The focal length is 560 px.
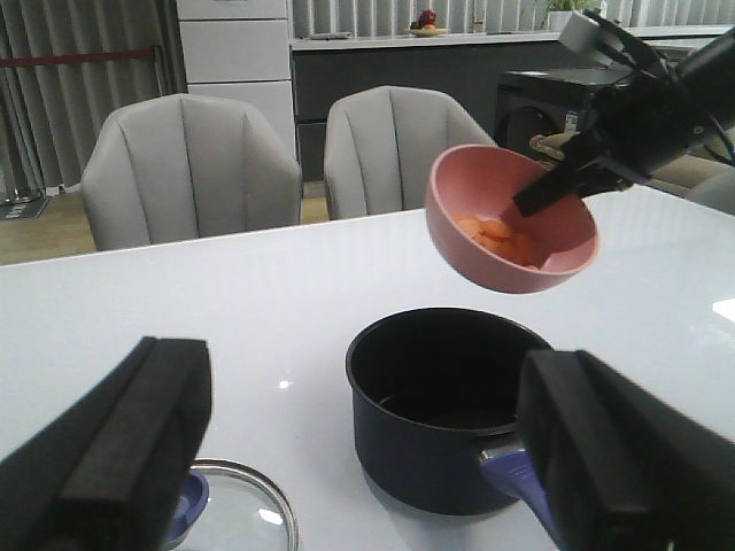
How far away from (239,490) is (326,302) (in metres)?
0.312

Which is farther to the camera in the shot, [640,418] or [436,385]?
[436,385]

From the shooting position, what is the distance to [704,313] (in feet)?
2.240

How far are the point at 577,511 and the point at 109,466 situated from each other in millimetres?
66

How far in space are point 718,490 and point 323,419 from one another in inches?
18.62

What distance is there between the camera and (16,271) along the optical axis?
0.821 meters

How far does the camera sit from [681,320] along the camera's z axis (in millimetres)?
669

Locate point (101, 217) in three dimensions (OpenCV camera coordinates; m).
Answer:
(-0.577, -0.070, 1.226)

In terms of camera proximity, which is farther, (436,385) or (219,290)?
(219,290)

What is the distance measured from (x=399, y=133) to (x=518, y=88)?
1123mm

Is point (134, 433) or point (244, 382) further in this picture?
point (244, 382)

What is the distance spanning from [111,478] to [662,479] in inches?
2.83

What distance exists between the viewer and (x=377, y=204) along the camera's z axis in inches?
58.39

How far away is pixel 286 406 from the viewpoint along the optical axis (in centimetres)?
53.1

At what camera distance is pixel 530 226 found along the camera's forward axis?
0.458m

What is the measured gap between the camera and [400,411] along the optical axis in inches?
20.21

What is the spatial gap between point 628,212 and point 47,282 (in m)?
0.947

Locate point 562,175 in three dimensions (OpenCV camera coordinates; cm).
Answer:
(14.6, -5.7, 42.7)

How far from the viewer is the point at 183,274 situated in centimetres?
80.7

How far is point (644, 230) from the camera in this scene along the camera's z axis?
0.942m

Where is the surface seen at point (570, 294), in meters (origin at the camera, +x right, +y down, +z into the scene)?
(0.263, 0.058, 0.737)

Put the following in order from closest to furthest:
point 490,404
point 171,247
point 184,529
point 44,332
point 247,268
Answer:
1. point 184,529
2. point 490,404
3. point 44,332
4. point 247,268
5. point 171,247

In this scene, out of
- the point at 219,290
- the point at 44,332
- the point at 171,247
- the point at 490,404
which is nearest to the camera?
the point at 490,404
